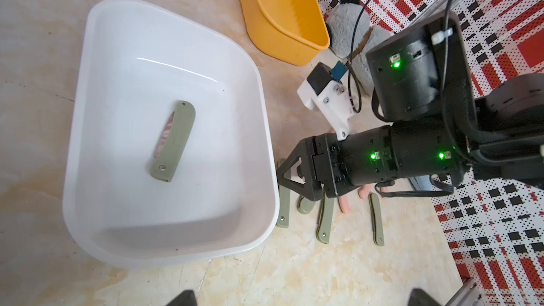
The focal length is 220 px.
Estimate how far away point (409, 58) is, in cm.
16.4
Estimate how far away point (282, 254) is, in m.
0.295
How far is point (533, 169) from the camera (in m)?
0.154
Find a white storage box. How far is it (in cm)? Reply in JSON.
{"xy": [155, 68], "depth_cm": 27.0}
